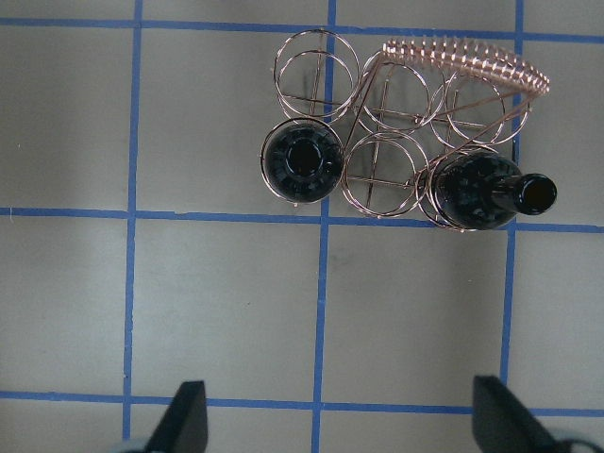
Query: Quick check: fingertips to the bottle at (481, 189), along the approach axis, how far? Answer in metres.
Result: 0.219 metres.
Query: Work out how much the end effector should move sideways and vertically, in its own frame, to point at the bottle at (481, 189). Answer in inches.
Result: You'd move 5.5 inches right and 2.8 inches up.
